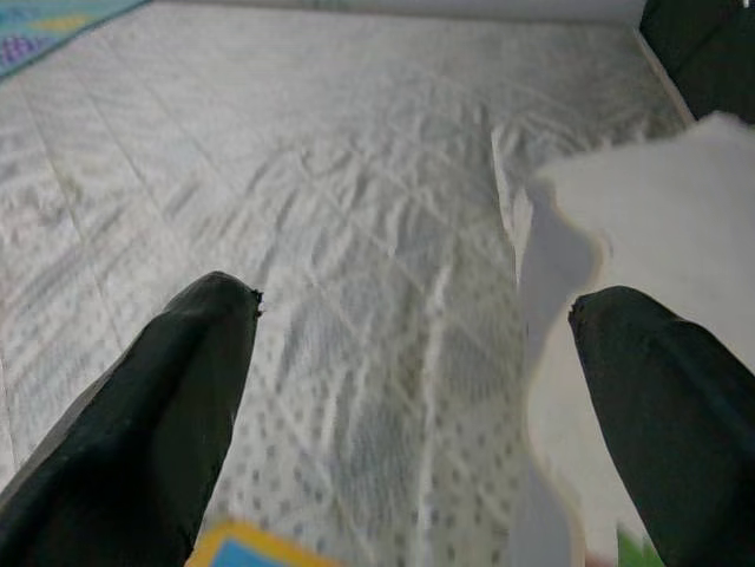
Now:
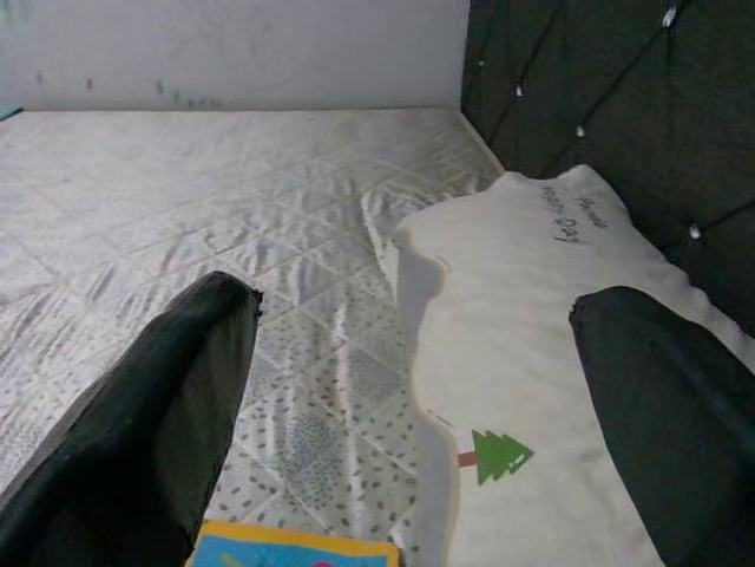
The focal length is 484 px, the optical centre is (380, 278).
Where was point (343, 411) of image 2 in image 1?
[425, 407]
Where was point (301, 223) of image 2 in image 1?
[414, 154]
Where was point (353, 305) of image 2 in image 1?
[460, 267]
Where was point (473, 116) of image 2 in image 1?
[656, 38]
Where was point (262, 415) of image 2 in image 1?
[324, 391]
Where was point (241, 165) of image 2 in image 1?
[357, 77]
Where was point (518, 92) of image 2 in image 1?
[745, 3]
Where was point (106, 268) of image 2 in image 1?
[192, 180]
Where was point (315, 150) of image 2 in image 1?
[446, 67]
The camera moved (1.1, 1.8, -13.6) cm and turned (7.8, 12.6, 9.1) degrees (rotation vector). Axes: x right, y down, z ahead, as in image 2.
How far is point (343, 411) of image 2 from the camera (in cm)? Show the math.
Match in image 1: (425, 407)
Lens distortion: small
Corrected for the turn = (425, 407) rotated by (-7.8, -12.6, -9.1) degrees = (344, 480)
Parallax in y = 480 − 411 = 69 px
Pixels from centre = 480 − 278 = 202 px
Depth = (focal length × move down − pixels from centre × move ahead) / parallax = (484 × 1.8 − 202 × (-13.6)) / 69 = (871.2 − (-2747.2)) / 69 = 3618.4 / 69 = 52.4 cm
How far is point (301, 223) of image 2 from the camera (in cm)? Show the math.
Match in image 1: (414, 154)
Lens distortion: small
Corrected for the turn = (414, 154) rotated by (-7.8, -12.6, -9.1) degrees = (293, 226)
Parallax in x = 293 − 301 = -8 px, too small to triangulate
Depth by eye ≈ 84.6 cm
